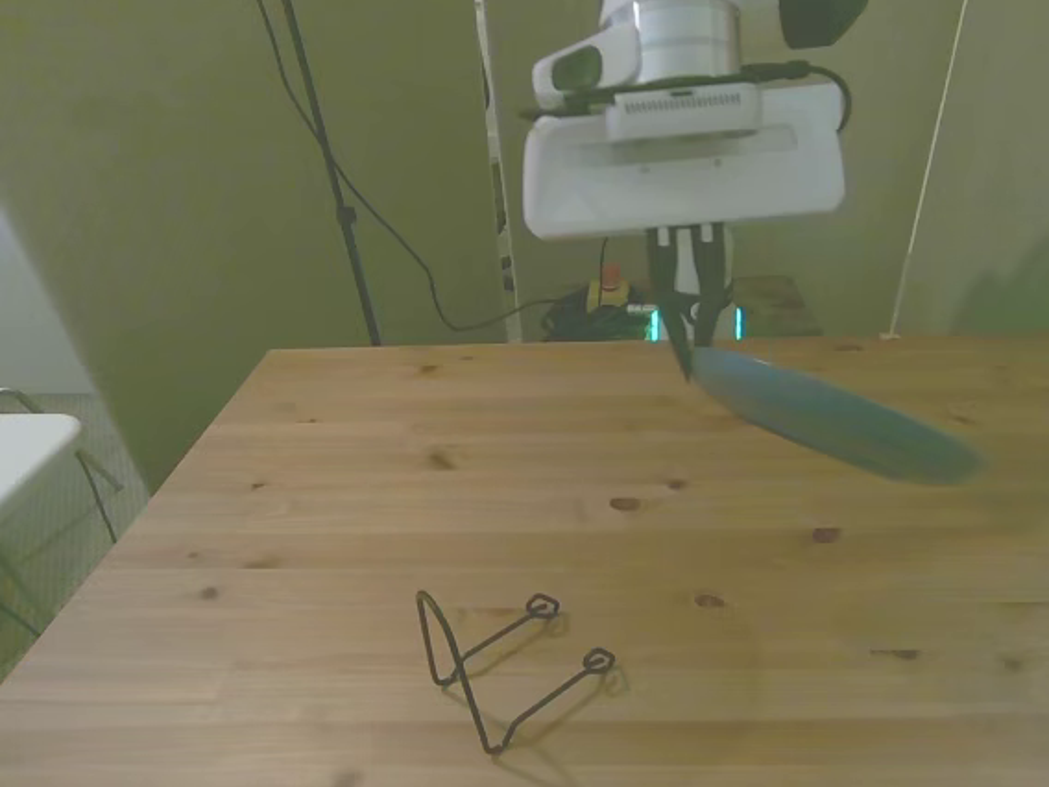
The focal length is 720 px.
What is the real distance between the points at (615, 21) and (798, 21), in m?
0.143
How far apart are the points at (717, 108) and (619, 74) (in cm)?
6.4
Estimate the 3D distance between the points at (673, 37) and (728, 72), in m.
0.039
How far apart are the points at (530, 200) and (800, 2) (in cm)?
22.6
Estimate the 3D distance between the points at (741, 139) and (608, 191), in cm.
8.7
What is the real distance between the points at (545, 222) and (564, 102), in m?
0.072
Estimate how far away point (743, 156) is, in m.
0.443
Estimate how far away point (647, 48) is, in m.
0.418
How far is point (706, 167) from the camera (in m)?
0.445
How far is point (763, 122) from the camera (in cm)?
44.3
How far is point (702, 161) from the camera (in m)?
0.445
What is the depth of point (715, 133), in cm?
44.6
